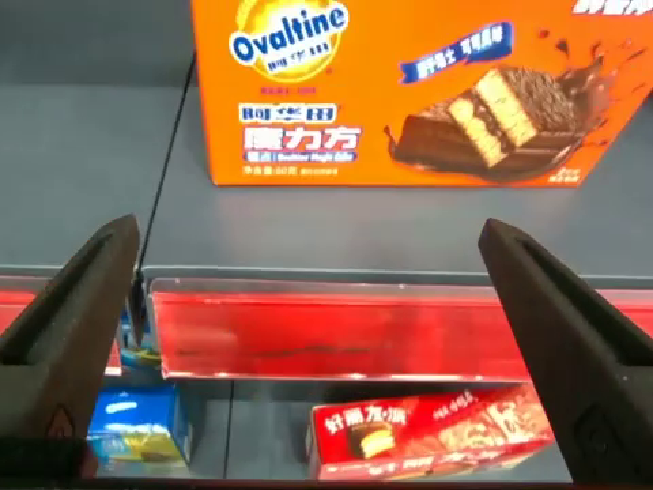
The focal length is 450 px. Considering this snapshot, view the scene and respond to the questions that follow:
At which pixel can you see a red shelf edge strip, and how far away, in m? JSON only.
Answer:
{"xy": [392, 335], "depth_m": 0.190}

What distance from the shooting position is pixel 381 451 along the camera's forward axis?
16.29 inches

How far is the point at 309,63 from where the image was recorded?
0.538 feet

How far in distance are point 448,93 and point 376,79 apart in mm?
30

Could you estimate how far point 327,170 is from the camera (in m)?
0.204

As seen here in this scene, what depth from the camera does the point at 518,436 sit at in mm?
432

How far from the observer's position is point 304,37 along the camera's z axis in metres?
0.156

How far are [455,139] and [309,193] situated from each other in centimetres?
6.8

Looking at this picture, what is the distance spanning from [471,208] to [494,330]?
5.6 centimetres

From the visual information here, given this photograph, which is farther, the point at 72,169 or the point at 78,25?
the point at 78,25

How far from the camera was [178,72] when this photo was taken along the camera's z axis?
0.868 feet

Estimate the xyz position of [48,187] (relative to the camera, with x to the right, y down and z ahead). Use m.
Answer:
(-0.134, -0.028, 0.200)

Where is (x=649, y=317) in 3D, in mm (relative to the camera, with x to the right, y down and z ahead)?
(131, 30, 195)

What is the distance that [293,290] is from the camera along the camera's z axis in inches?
6.92

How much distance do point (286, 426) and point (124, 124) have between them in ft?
1.313

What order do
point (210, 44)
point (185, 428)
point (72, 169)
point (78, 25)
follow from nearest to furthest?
1. point (210, 44)
2. point (72, 169)
3. point (78, 25)
4. point (185, 428)

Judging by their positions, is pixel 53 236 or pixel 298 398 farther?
pixel 298 398

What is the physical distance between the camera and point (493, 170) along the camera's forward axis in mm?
213

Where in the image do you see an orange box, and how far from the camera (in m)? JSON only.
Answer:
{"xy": [419, 90], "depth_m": 0.178}
